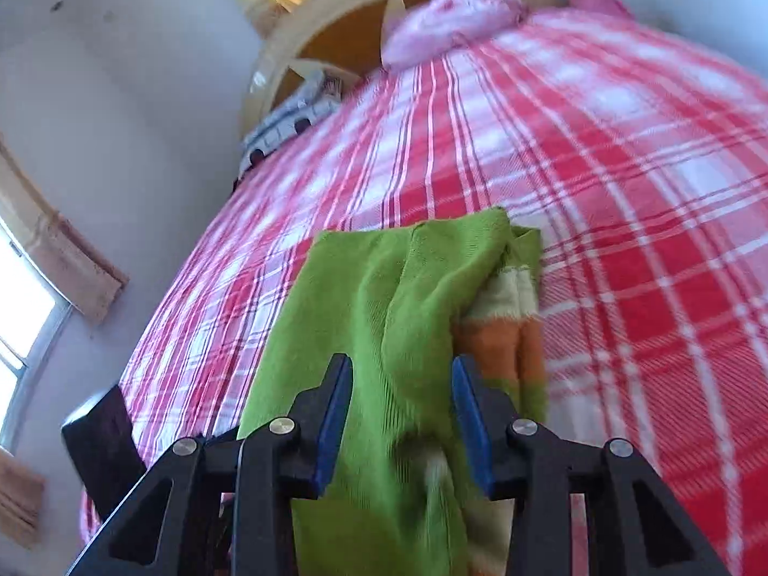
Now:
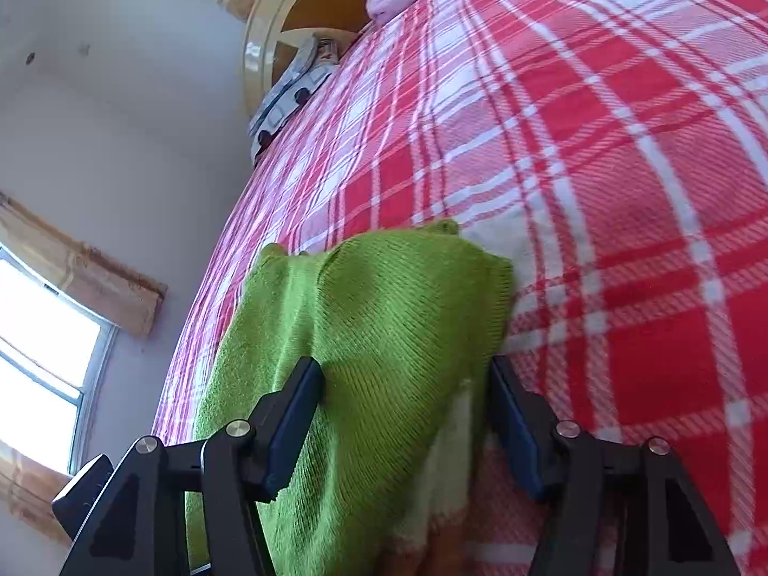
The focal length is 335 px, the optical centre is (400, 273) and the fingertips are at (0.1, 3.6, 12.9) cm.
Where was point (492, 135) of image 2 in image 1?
[520, 174]
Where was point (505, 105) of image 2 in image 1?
[529, 159]
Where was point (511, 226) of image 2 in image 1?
[538, 220]
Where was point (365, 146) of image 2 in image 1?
[407, 170]
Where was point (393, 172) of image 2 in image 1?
[441, 189]
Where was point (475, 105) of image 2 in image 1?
[509, 157]
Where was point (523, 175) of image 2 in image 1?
[543, 196]
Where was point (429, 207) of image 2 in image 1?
[479, 210]
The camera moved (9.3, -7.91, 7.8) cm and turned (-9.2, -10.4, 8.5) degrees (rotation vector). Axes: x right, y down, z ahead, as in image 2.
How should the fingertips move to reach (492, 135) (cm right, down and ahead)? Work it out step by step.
Match in image 1: (520, 174)
Lens distortion: too large to triangulate
Depth: about 16.8 cm
Right of the camera: about 5.1 cm
Down from the camera: about -7.6 cm
From the fingertips = (right, down, depth) - fingertips = (5.1, -7.6, 16.8) - (0.1, 3.6, 12.9) = (5.0, -11.2, 3.9) cm
Between the fingers? no
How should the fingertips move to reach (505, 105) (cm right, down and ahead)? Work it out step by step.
Match in image 1: (529, 159)
Lens distortion: too large to triangulate
Depth: about 16.9 cm
Right of the camera: about 6.1 cm
Down from the camera: about -9.7 cm
From the fingertips = (right, down, depth) - fingertips = (6.1, -9.7, 16.9) - (0.1, 3.6, 12.9) = (6.0, -13.3, 4.0) cm
Between the fingers? no
